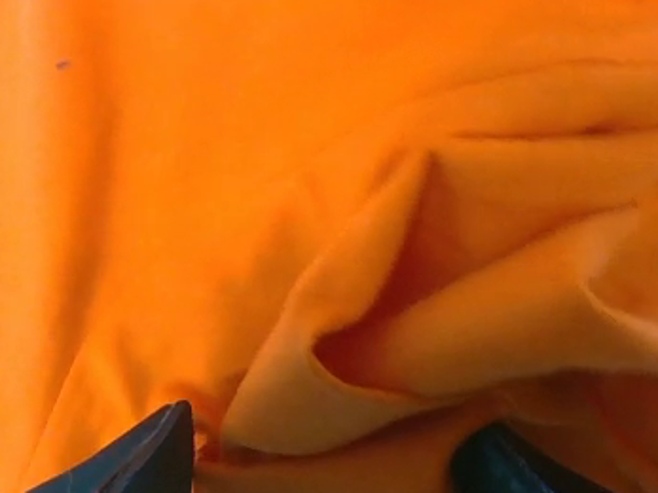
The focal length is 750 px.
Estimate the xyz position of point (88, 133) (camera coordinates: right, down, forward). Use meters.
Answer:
(-0.046, -0.021, 0.145)

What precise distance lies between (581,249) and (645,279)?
0.041ft

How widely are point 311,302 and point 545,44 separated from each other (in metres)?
0.052

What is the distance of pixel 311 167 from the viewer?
0.130 m

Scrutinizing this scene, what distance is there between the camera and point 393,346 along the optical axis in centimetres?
11.9

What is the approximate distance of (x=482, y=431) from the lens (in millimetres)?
123

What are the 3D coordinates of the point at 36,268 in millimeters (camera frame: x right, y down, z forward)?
(-59, 5, 151)

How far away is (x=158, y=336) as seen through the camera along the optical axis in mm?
144

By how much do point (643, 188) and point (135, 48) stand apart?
92mm

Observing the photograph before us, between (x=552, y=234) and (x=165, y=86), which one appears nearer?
(x=552, y=234)

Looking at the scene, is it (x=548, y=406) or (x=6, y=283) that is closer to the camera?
(x=548, y=406)

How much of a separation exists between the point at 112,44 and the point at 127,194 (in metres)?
0.027

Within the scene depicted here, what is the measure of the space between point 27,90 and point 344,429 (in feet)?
0.290

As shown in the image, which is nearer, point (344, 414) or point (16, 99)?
point (344, 414)

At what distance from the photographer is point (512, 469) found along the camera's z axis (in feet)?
0.344

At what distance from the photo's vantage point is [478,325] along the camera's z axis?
113mm

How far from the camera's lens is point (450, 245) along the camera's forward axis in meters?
0.121

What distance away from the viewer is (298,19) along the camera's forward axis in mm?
130

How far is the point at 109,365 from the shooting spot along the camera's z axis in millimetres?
149

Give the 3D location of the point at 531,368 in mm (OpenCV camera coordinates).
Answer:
(31, 19, 113)

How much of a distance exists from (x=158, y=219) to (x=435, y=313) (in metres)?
0.059
